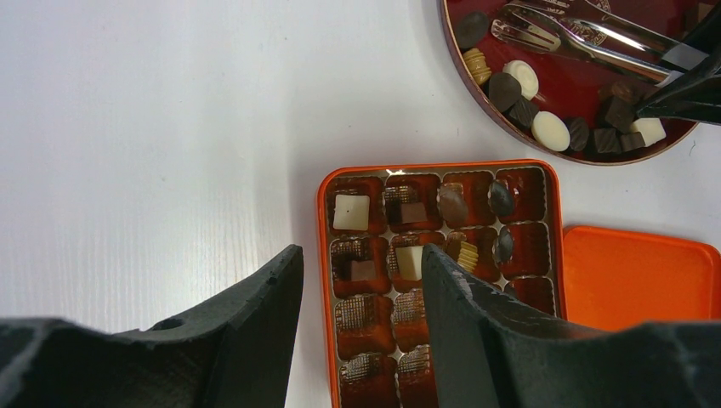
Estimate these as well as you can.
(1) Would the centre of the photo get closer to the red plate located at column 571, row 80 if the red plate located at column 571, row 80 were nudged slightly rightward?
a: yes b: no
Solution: b
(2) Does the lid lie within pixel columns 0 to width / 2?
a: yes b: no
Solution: b
